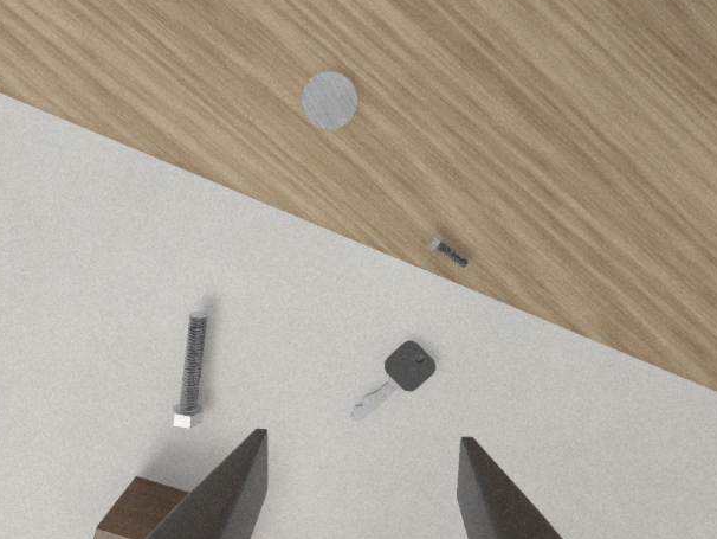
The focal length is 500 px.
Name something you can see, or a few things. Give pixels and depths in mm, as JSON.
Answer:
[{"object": "coin", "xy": [329, 101], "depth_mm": 205}, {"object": "key", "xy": [399, 377], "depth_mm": 226}, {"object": "bolt", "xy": [446, 250], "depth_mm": 213}]

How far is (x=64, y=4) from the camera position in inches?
7.98

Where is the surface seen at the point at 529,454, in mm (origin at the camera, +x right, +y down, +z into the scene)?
(81, 87, 235)

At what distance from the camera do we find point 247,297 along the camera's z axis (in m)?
0.224

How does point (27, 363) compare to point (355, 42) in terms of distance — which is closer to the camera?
point (355, 42)

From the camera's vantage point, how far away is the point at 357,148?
211 millimetres

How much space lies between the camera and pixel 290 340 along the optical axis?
0.227m

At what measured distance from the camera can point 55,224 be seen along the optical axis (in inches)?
8.65

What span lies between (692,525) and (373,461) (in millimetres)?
159

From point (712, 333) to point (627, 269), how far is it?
0.050m

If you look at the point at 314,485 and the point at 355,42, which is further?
the point at 314,485

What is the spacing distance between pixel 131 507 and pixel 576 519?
8.21 inches

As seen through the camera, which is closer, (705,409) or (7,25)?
(7,25)

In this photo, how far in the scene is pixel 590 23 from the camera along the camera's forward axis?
199 millimetres

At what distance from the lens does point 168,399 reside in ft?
0.769

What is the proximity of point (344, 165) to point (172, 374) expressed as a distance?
0.411ft

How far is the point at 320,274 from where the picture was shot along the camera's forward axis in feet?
0.724

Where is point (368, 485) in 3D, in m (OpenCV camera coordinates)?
(0.005, 0.104, 0.240)
